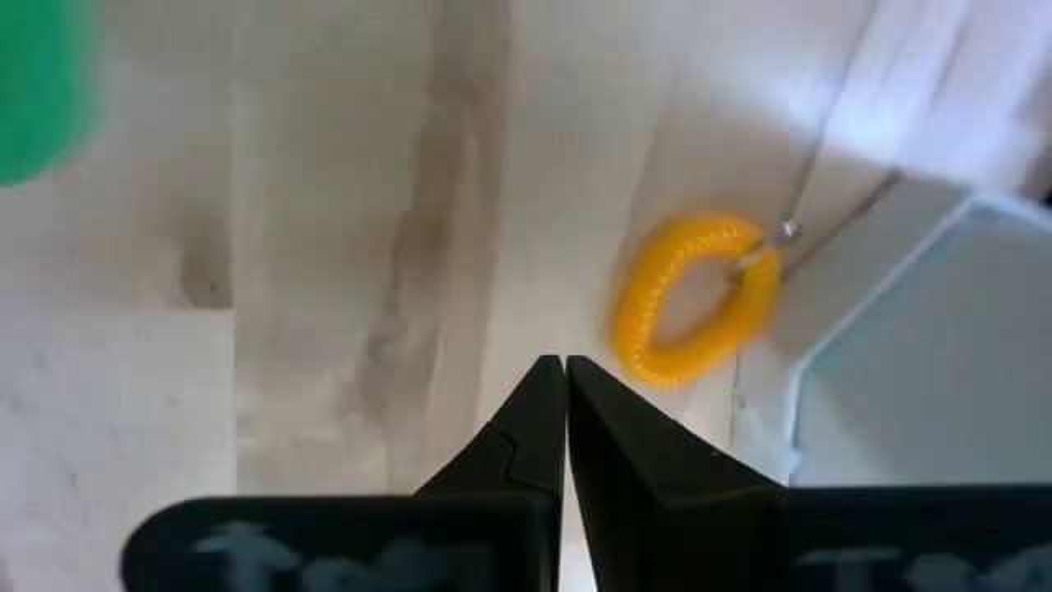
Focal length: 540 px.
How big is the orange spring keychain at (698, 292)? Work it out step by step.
True span ≈ 5.3 cm
Edge pixels: (664, 387), (726, 218)
Span in the image = sqrt((726 - 664)^2 + (387 - 218)^2) = 180 px
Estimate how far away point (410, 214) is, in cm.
11.3
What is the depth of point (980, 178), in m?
0.18
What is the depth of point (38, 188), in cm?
8.7
